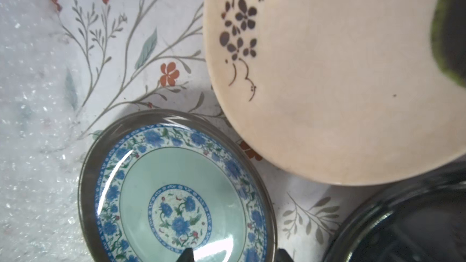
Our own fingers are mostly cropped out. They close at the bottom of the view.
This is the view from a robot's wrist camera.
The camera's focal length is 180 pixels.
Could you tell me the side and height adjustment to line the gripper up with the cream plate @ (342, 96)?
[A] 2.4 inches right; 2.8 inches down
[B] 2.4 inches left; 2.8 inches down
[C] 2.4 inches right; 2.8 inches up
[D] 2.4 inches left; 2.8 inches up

C

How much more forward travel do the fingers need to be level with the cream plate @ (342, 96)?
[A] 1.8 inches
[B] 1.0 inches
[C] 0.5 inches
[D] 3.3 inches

A

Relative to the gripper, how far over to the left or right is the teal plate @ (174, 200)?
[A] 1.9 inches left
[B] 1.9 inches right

A

